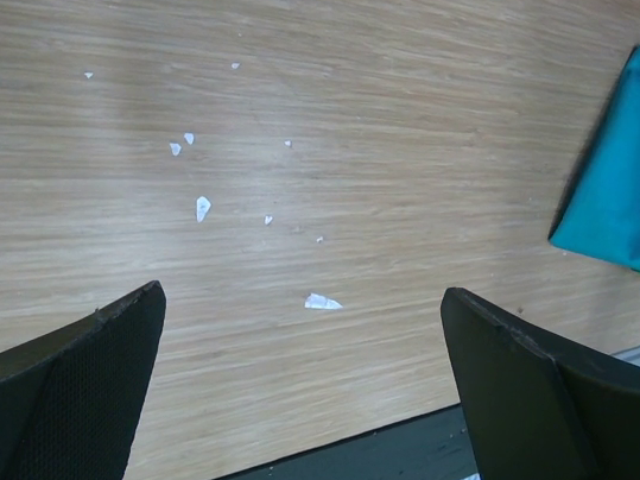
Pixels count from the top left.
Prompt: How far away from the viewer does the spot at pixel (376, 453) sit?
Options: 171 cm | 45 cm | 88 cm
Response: 45 cm

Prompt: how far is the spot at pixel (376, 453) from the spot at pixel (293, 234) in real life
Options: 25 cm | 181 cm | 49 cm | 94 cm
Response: 25 cm

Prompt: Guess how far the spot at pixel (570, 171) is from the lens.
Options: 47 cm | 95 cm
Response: 47 cm

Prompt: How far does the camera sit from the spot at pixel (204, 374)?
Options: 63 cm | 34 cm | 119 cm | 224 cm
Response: 34 cm

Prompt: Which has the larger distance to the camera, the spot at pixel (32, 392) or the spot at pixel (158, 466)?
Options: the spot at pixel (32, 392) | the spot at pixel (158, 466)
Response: the spot at pixel (158, 466)

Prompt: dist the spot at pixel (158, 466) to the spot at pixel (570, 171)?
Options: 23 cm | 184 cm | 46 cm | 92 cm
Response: 46 cm

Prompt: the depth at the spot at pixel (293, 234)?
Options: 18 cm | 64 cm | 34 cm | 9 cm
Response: 34 cm

